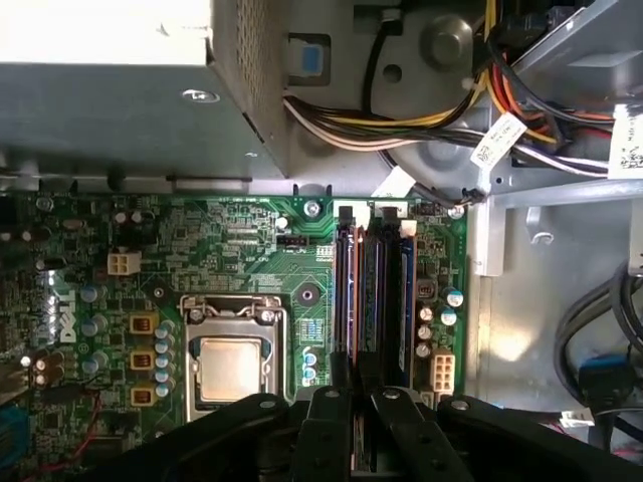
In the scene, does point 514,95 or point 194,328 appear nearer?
point 514,95

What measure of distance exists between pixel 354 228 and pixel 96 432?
168 mm

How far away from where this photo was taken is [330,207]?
7.80 inches

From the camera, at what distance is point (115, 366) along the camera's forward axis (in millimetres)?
200

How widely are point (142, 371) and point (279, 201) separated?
0.11 m

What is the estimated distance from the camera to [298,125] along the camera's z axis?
0.667 ft

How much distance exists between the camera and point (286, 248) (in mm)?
198

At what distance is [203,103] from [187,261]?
0.450ft

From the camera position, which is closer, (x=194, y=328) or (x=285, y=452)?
(x=285, y=452)

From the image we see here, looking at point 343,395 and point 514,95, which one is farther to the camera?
point 514,95

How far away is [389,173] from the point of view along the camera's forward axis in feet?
0.67

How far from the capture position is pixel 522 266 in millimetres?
219

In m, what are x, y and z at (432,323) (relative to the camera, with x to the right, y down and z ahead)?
(0.054, 0.039, 0.195)

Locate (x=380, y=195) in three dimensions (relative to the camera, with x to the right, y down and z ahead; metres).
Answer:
(0.030, -0.025, 0.202)

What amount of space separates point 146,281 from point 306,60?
0.453ft

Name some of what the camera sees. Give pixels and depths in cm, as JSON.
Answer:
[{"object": "blue board", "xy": [404, 301], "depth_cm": 18.1}, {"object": "grey power supply", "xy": [121, 111], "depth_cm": 7.9}, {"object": "silver processor socket", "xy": [233, 368], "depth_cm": 19.7}]

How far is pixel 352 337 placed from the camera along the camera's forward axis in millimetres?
184

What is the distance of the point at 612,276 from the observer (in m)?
0.20
